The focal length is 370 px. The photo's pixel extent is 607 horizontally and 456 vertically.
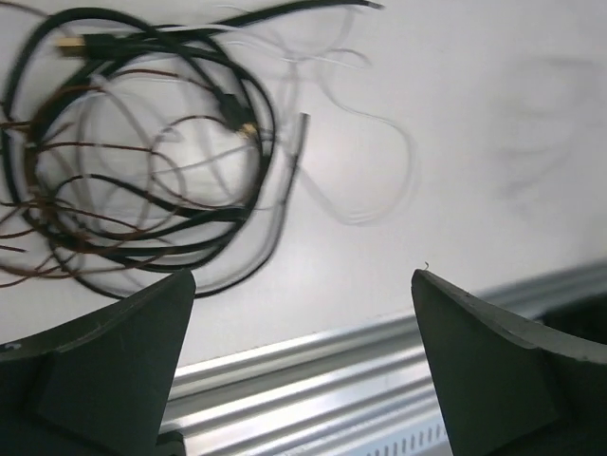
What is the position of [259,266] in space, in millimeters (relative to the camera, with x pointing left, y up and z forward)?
(24, -22, 277)

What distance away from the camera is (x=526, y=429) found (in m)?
0.07

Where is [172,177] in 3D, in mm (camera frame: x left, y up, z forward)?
(78, 40, 242)

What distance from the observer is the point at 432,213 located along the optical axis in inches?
12.84

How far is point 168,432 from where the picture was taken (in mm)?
275

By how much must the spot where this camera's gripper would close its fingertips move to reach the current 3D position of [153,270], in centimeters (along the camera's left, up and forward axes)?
(9.0, -0.5, 9.6)

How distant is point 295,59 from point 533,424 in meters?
0.25

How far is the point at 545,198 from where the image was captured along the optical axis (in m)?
0.37

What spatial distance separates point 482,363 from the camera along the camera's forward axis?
0.286ft

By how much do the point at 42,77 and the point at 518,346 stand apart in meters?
0.26

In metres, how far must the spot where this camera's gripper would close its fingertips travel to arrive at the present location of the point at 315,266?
0.15

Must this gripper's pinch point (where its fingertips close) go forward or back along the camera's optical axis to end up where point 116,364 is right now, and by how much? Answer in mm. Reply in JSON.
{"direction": "back", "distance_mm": 60}

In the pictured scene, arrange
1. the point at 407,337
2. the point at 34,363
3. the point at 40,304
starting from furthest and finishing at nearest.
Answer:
the point at 407,337 > the point at 40,304 > the point at 34,363

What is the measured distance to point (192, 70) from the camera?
23.2 cm

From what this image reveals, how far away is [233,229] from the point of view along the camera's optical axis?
0.25 m

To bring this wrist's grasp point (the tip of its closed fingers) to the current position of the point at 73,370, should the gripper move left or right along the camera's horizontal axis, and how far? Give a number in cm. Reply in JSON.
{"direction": "left", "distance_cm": 4.2}

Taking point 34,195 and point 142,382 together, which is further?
point 34,195

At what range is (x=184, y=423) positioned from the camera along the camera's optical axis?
0.934 feet

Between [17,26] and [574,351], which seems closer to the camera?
[574,351]

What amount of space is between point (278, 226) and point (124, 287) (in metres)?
0.11

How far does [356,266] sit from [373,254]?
0.062 feet

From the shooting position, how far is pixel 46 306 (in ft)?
0.76

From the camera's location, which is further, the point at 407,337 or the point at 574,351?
the point at 407,337

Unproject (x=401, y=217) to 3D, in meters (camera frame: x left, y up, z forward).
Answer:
(-0.096, 0.018, 0.316)

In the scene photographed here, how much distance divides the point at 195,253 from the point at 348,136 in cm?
14.4

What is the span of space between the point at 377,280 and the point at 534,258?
20.4 cm

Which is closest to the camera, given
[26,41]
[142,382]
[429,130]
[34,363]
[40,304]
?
[34,363]
